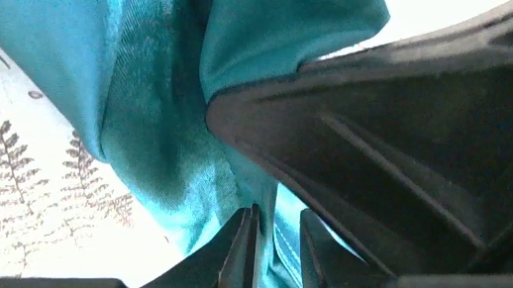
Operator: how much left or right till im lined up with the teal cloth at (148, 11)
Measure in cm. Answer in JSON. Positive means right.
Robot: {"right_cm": -3.4}
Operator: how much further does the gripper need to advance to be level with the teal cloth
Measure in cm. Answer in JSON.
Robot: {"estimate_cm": 2.2}
